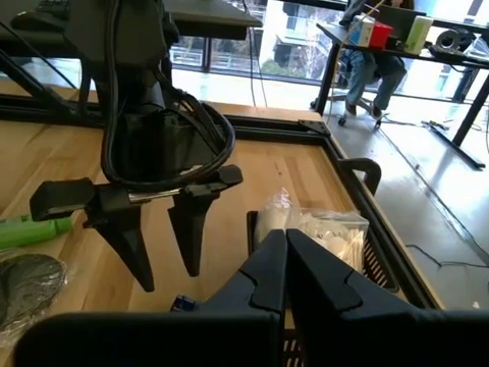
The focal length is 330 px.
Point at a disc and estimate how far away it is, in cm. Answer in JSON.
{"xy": [12, 290], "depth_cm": 32.0}
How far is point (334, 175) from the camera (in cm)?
61.4
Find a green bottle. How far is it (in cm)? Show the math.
Pixel: (5, 233)
Edges: (15, 218), (21, 245)
Apparent size = √((21 - 15)² + (245 - 218)²) = 28 px
Real size ≈ 3.1 cm
Depth = focal length · real size / apparent size = 330 · 3.1 / 28 = 36.5 cm
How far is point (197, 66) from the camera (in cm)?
356.0
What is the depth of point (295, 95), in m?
3.43
